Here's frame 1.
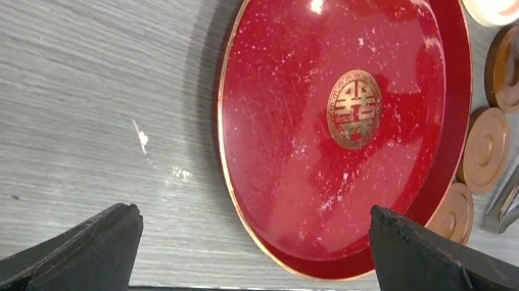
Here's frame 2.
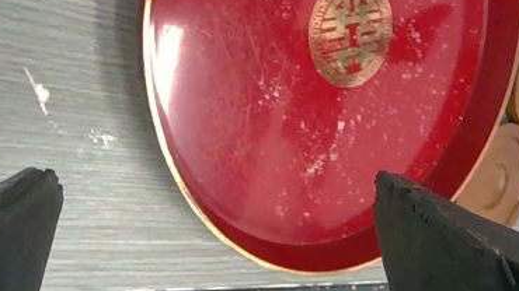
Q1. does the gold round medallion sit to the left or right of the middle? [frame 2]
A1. right

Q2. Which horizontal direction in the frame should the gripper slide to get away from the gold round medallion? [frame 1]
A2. left

